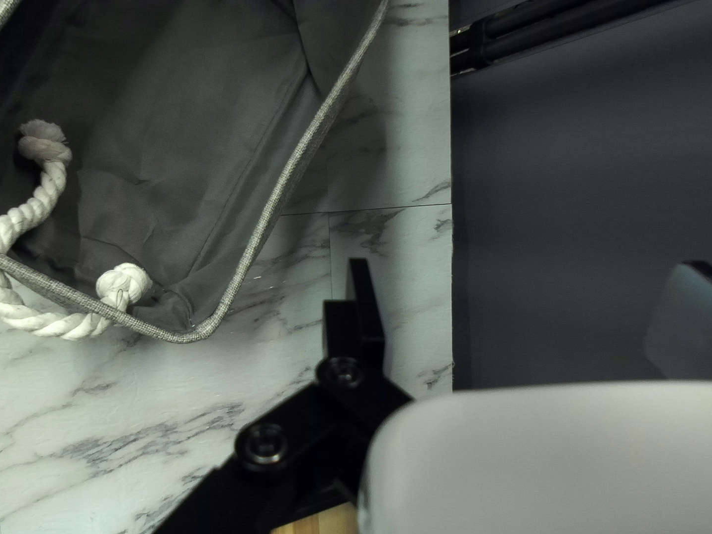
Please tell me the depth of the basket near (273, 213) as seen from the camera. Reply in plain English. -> Approximately 352 mm.
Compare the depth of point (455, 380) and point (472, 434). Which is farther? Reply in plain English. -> The farther one is point (455, 380).
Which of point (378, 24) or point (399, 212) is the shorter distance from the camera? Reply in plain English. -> Point (378, 24), I think.
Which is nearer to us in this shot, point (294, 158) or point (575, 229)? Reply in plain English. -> Point (294, 158) is closest.
